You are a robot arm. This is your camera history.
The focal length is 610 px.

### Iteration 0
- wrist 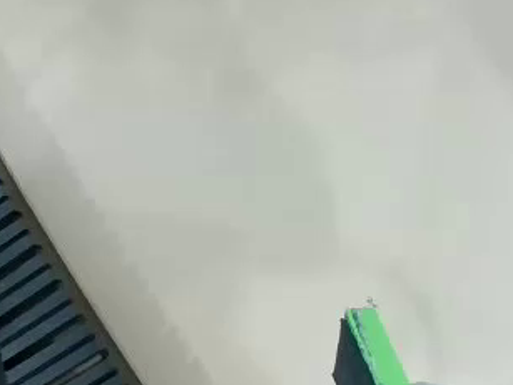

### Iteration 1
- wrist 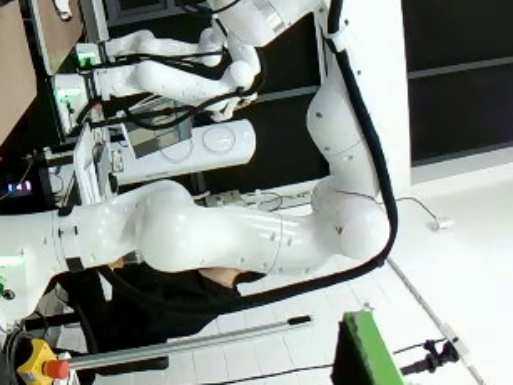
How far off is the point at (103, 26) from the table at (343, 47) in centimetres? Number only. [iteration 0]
10.5
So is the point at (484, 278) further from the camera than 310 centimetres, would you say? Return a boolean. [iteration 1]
True
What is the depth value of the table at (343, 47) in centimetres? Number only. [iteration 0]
25.4
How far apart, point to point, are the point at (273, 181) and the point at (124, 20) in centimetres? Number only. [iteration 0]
9.5
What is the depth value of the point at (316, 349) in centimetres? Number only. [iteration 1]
394.7
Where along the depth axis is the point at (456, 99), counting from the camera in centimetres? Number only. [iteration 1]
543.0
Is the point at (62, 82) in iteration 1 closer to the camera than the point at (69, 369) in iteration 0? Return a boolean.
False
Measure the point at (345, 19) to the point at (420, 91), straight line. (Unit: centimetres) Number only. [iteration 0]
4.5
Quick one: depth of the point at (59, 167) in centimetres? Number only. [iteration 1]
224.4
